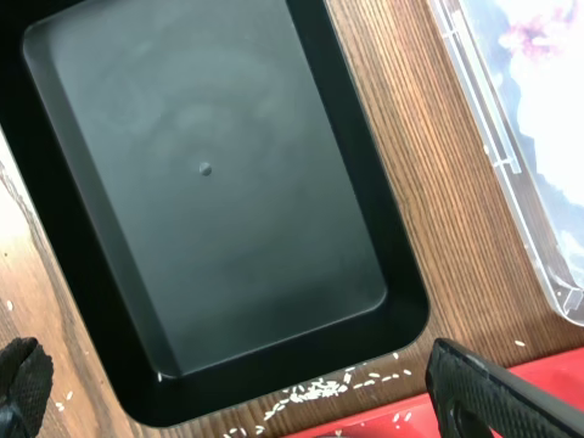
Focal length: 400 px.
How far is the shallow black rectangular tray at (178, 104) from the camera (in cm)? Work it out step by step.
Actual size: about 19.3 cm
Edge pixels: (44, 224), (362, 111)
Size in the image = sqrt((362 - 44)^2 + (224 - 111)^2) = 337 px
Depth = focal length * actual size / size in the image = 400 * 19.3 / 337 = 22.9 cm
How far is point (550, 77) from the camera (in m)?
0.229
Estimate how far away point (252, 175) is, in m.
0.255
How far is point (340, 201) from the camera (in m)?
0.254
